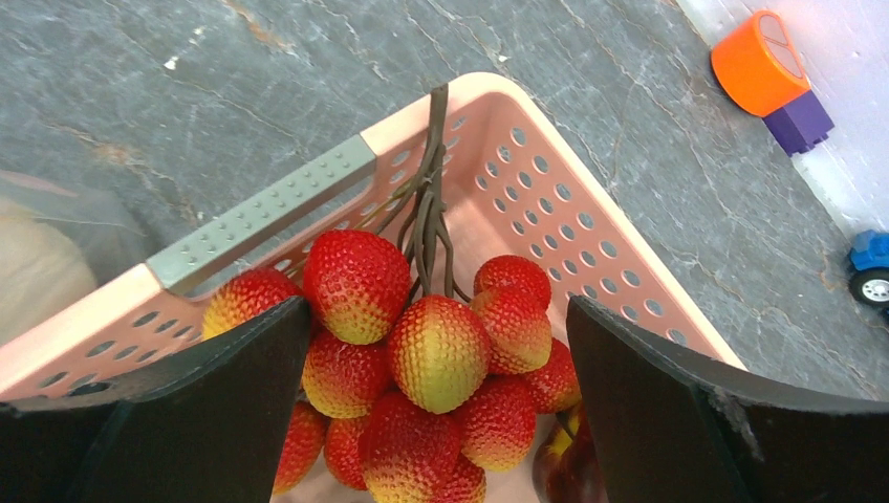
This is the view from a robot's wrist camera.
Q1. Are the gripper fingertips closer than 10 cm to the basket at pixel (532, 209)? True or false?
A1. true

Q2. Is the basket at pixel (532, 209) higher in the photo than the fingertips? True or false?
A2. true

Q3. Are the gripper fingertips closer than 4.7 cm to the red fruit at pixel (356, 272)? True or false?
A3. true

